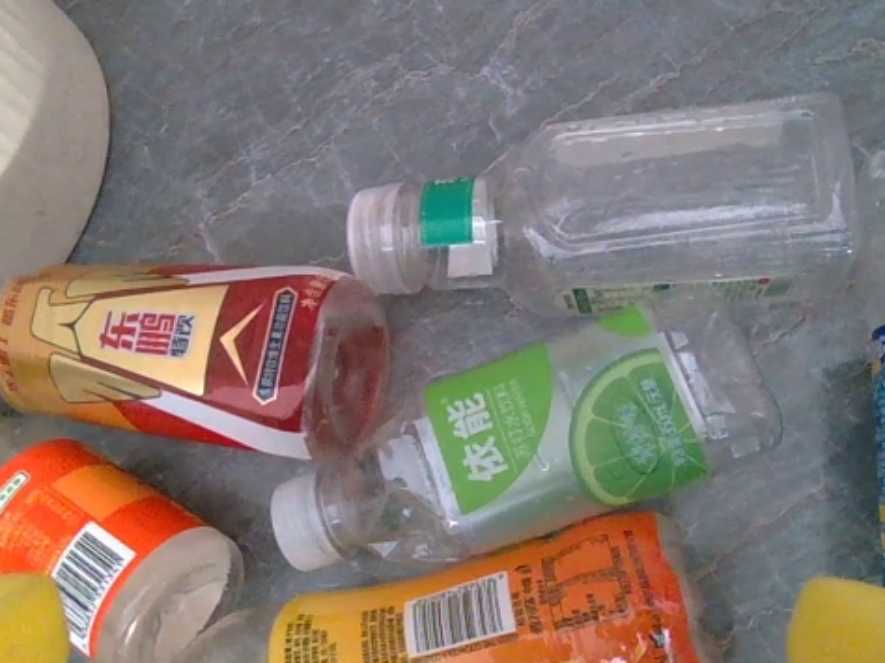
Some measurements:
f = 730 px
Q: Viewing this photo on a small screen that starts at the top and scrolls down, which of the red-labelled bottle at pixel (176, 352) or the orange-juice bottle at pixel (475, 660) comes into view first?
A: The red-labelled bottle.
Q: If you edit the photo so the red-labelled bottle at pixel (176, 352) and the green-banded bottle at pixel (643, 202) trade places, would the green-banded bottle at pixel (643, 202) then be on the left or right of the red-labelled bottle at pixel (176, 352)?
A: Left.
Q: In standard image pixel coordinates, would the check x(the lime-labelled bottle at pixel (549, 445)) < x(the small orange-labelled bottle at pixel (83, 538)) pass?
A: No.
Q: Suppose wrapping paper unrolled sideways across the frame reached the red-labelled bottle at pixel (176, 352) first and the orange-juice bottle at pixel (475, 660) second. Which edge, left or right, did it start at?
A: Left.
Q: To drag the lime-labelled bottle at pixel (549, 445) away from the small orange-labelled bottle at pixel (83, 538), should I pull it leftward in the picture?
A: No.
